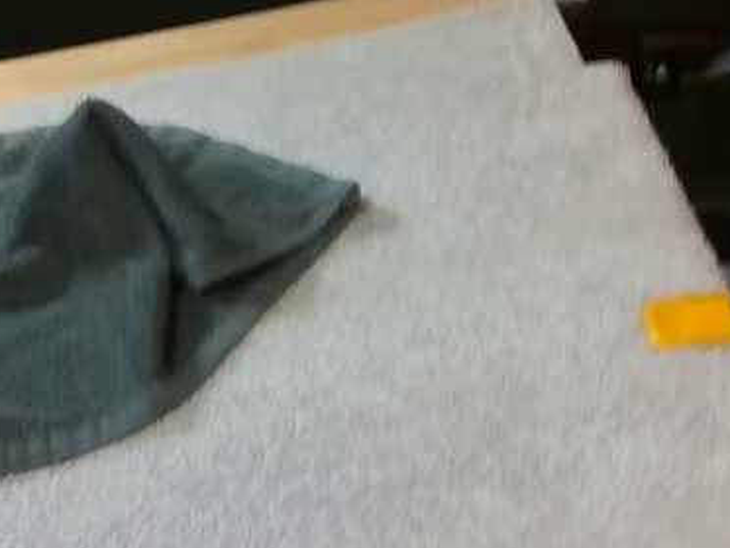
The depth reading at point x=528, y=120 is 59.5 cm.
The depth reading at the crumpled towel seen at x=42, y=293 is 53.3 cm.
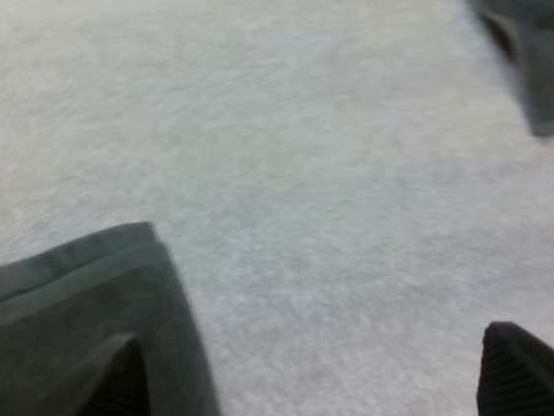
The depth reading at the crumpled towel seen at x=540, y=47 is 46.8 cm.
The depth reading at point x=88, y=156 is 41.0 cm.
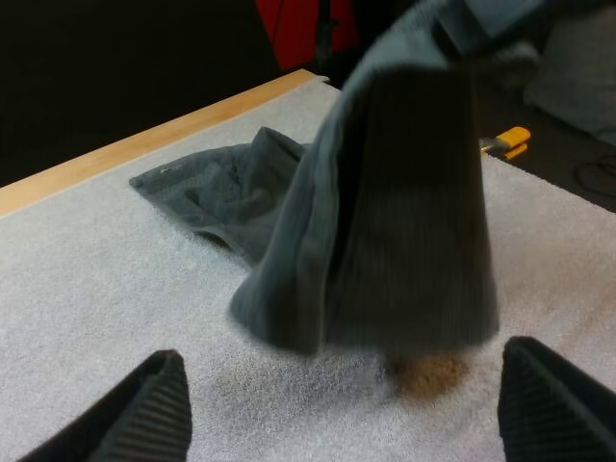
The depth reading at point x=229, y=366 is 49.1 cm.
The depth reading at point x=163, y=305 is 53.6 cm.
